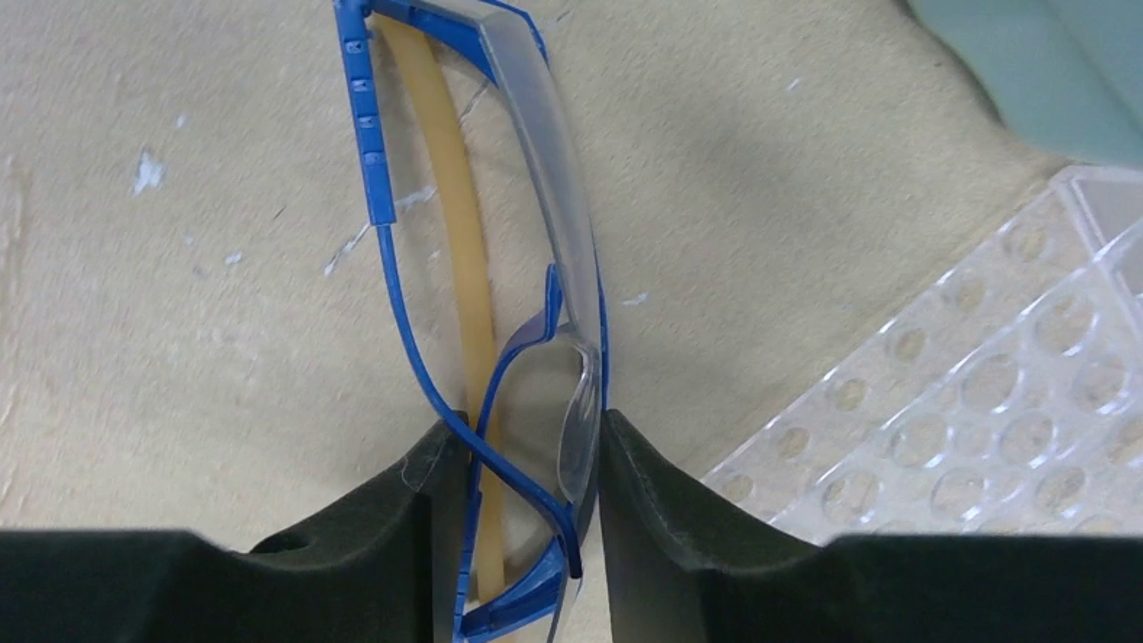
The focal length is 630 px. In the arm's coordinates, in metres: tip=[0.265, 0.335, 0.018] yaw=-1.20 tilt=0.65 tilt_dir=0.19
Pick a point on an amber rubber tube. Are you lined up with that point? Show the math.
Amber rubber tube: pixel (406, 39)
Going straight down, the gripper lands at: (530, 414)
Error right in the picture: about -0.025 m
Error up in the picture: about 0.083 m
Picture right, in the arm's axes = (cos(yaw), sin(yaw)) = (cos(-1.20), sin(-1.20)) = (0.362, -0.932)
Picture up, in the arm's axes = (-sin(yaw), cos(yaw)) = (0.932, 0.362)
Move = error right * picture right + error up * picture up = -0.025 * (0.362, -0.932) + 0.083 * (0.932, 0.362) = (0.068, 0.053) m
Target = tip + move = (0.265, 0.335) + (0.068, 0.053) = (0.333, 0.388) m
Distance to move = sqrt(0.068^2 + 0.053^2) = 0.086 m
Lined up (within 0.02 m)? 0.086 >= 0.02, so no
